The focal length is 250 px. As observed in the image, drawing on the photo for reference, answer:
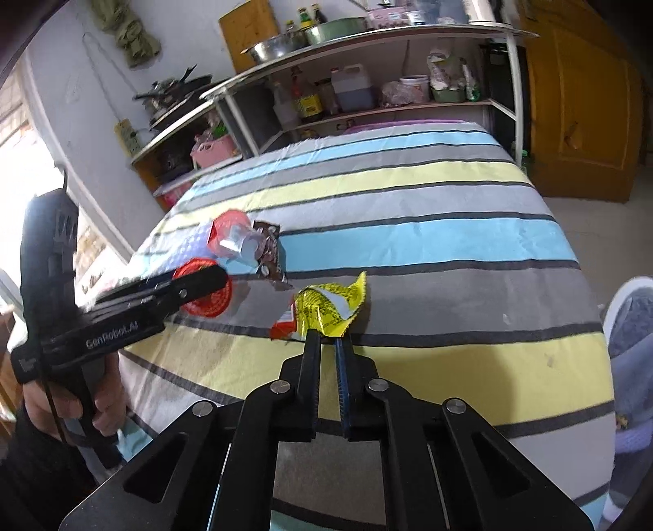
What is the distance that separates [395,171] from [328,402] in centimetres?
23.2

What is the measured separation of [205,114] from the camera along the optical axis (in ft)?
2.629

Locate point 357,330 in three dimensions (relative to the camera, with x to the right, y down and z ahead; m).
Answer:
(0.019, 0.032, 0.144)

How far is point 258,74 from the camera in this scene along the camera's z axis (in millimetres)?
675

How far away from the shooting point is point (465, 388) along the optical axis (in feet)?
0.329

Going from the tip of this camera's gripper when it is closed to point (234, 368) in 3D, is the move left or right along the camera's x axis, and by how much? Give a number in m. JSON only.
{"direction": "left", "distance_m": 0.061}

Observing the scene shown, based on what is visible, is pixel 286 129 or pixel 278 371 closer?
pixel 278 371

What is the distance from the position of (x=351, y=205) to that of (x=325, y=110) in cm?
101.3

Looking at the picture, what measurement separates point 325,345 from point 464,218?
0.141m

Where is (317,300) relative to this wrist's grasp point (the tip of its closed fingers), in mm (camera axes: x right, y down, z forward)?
(-5, -23, 5)

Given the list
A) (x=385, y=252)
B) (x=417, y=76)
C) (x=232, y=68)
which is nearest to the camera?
(x=385, y=252)

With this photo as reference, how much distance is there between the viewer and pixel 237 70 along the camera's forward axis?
2.999 feet

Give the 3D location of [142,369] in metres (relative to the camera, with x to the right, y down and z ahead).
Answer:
(-0.170, 0.088, 0.176)

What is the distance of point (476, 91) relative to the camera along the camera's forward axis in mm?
692

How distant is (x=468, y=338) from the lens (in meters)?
0.116

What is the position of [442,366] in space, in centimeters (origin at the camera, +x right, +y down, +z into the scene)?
(6.0, 4.7, 11.3)

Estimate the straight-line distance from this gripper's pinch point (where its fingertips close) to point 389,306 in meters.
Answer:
0.045

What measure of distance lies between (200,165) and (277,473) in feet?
3.773

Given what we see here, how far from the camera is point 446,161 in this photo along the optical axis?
0.235 metres

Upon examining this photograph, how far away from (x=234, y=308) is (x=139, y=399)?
127 mm

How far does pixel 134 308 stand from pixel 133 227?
135.0 centimetres

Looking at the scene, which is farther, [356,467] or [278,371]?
[278,371]

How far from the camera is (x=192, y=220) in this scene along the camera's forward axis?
35.0 centimetres

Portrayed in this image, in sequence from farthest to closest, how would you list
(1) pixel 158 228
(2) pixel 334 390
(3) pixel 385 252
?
(1) pixel 158 228
(3) pixel 385 252
(2) pixel 334 390

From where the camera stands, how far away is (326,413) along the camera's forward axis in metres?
0.116

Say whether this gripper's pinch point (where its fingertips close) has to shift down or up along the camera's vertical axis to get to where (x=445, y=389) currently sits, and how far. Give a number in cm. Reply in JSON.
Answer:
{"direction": "down", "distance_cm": 2.0}

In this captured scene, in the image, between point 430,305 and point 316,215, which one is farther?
point 316,215
